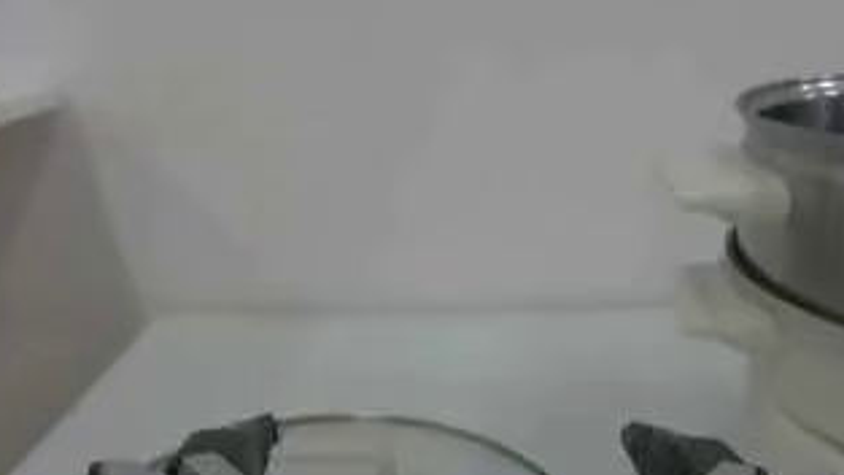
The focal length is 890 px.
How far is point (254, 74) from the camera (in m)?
0.710
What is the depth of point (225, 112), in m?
0.720
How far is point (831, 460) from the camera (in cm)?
36.4
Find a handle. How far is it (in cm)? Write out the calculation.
Pixel: (724, 187)
Edge pixels: (672, 193), (779, 179)
Size in pixels = √((779 − 672)² + (193 − 179)²) = 108 px
Physical size ≈ 4.3 cm
Depth = focal length × physical size ÷ size in pixels = 890 × 4.3 ÷ 108 = 35.4 cm
